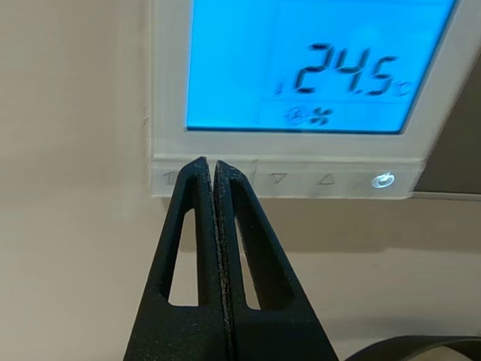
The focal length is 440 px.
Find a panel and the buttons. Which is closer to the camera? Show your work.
Panel: pixel (169, 74), depth ≈ 11.5 cm
Buttons: pixel (323, 178), depth ≈ 13.6 cm
Compare the depths: 11.5 < 13.6
Closer: panel
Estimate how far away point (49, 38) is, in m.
0.13
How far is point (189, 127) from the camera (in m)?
0.12
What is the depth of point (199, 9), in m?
0.10
